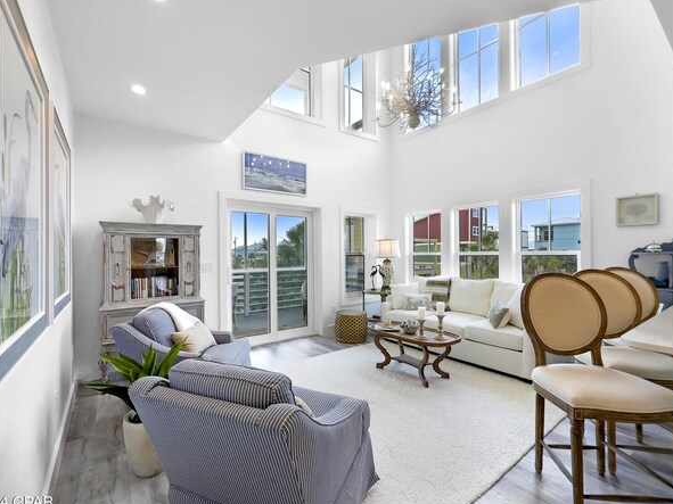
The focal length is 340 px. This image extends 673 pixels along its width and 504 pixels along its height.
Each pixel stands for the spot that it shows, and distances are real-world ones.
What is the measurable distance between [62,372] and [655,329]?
3.55 meters

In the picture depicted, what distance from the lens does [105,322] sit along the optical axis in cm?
310

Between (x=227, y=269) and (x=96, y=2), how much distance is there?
3006mm

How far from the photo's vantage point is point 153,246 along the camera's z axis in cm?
353

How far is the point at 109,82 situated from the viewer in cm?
280

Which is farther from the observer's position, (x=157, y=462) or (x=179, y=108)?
(x=179, y=108)

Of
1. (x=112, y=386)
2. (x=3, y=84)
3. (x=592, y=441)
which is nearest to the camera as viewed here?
(x=3, y=84)

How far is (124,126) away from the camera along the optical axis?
3.66 m

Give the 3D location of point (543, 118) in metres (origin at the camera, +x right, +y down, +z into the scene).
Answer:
(2.57, -1.66, 4.29)

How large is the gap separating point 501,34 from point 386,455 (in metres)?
5.46

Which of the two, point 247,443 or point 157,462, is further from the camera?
point 157,462

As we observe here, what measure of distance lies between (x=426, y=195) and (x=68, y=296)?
4873 millimetres

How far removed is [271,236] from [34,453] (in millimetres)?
3626

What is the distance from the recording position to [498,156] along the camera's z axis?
472cm

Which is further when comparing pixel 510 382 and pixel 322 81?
pixel 322 81

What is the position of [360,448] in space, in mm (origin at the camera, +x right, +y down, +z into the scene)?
(113, 957, 1638)

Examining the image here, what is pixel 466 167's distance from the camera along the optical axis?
5.07 meters

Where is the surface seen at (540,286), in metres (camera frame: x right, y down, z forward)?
(1.13, 0.19, 1.91)

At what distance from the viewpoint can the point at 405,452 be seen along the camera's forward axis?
7.29ft

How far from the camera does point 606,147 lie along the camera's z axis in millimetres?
3789

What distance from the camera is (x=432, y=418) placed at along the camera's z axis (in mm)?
2673

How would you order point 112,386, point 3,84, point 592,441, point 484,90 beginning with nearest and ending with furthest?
point 3,84, point 112,386, point 592,441, point 484,90

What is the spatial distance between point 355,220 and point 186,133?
118 inches
